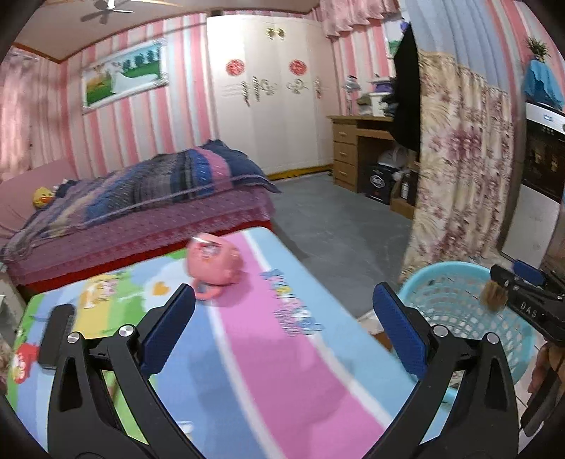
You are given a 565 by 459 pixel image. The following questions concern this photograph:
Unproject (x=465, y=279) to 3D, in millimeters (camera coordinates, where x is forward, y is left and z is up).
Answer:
(277, -324, -97)

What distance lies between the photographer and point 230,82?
6.417 ft

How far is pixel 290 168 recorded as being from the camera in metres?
2.635

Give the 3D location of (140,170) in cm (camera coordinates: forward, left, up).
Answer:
(141.7, 111.6, 42.4)

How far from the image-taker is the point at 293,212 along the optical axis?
1760 mm

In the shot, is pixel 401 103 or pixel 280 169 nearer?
pixel 401 103

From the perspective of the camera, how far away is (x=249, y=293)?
0.314 meters

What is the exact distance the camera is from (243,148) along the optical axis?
231.9 cm

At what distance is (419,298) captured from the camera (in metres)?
0.296

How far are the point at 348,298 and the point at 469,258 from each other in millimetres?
741

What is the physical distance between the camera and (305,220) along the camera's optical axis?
161.0cm

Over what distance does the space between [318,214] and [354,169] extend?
2.092 ft

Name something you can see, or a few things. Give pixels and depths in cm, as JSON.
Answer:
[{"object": "bed", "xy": [141, 205], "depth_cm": 88.8}, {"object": "pink piggy toy", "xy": [214, 263], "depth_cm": 30.2}, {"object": "cartoon-print table", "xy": [283, 371], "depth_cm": 20.0}]

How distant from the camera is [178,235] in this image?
1010 millimetres

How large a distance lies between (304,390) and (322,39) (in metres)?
3.248

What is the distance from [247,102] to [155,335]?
2.498 meters

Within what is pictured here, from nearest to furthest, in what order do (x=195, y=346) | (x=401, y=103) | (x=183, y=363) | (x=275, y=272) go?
(x=183, y=363), (x=195, y=346), (x=275, y=272), (x=401, y=103)

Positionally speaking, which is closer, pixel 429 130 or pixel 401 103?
pixel 429 130
